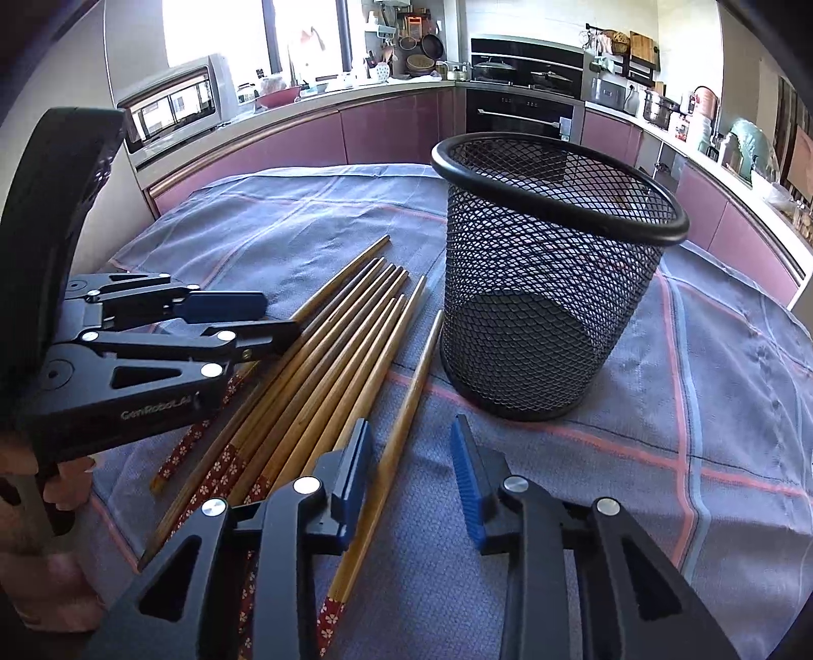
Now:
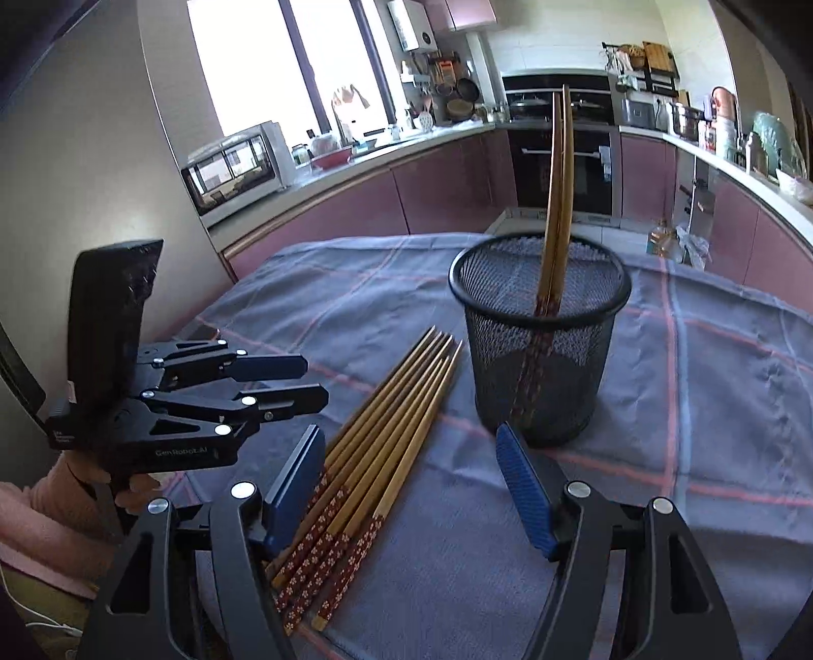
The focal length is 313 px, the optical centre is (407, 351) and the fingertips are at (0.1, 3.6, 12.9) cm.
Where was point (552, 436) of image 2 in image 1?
[550, 407]
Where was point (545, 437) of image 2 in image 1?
[542, 409]
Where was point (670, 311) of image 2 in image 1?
[660, 272]
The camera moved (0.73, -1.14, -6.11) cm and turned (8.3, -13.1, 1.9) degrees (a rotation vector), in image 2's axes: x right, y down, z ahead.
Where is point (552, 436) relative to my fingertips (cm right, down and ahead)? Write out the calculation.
Same point in image 1: (550, 407)
Lens distortion: large, but it has little effect on this depth
Without the rotation = (550, 407) rotated by (-8.3, 13.1, -1.9) degrees = (660, 461)
Shift in x = 660 - 552 = 108 px
Pixels from centre = 660 - 407 = 253 px
Depth = (focal length * move right - pixels from centre * move ahead) / shift = (313 * 0.73 - 253 * (-6.11)) / 108 = (228.49 - (-1545.83)) / 108 = 1774.32 / 108 = 16.4 cm
Right of the camera: about 8.4 cm
Down from the camera: about 5.0 cm
Offset = (right, down, depth) - fingertips = (8.4, 5.0, 16.4) - (0.1, 3.6, 12.9) = (8.3, 1.4, 3.5) cm
If I closed now, would that point be between the fingertips? no
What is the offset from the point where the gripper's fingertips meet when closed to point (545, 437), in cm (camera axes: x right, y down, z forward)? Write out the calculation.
Same point in image 1: (542, 409)
Lens distortion: large, but it has little effect on this depth
Without the rotation = (542, 409) rotated by (-8.3, 13.1, -1.9) degrees = (650, 463)
Shift in x = 650 - 545 = 105 px
Pixels from centre = 650 - 407 = 243 px
Depth = (focal length * move right - pixels from centre * move ahead) / shift = (313 * 0.73 - 243 * (-6.11)) / 105 = (228.49 - (-1484.73)) / 105 = 1713.22 / 105 = 16.3 cm
Right of the camera: about 7.9 cm
Down from the camera: about 5.0 cm
Offset = (right, down, depth) - fingertips = (7.9, 5.0, 16.3) - (0.1, 3.6, 12.9) = (7.8, 1.4, 3.4) cm
If I closed now, would that point be between the fingertips? no
